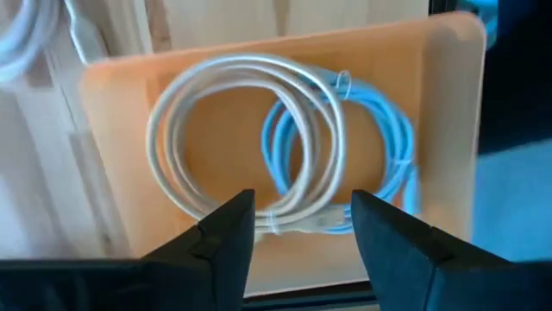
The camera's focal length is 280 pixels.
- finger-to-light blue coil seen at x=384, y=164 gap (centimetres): 16.9
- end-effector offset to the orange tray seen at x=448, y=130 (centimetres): right 12.0, up 0.3, forward 11.2
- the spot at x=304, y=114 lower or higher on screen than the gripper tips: higher
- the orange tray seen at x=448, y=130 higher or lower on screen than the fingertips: higher
